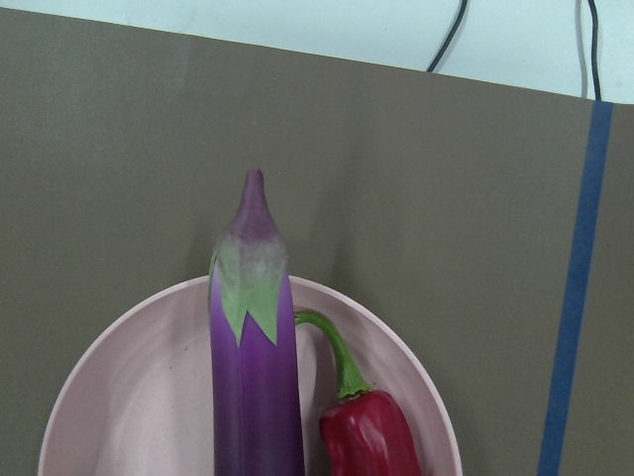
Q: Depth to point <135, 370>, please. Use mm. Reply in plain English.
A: 237 mm, roughly.
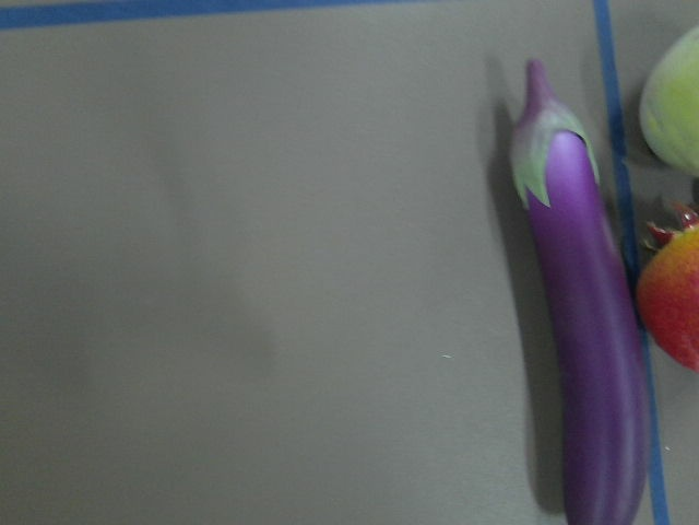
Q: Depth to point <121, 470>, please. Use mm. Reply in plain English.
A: 256 mm, roughly.
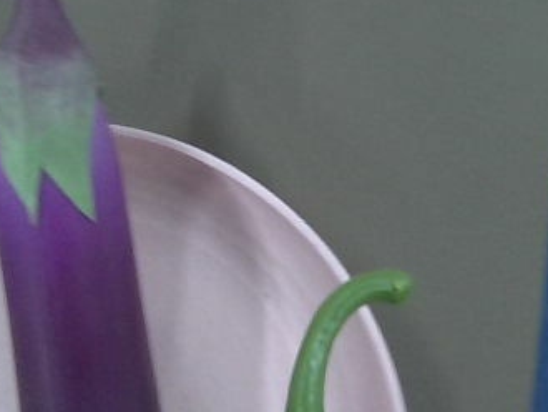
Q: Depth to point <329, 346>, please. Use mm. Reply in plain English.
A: 151 mm, roughly.
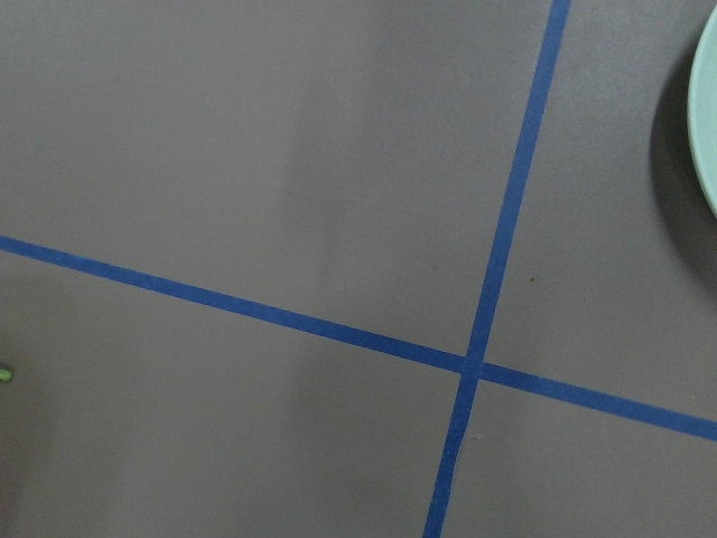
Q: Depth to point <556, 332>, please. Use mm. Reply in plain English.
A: 293 mm, roughly.
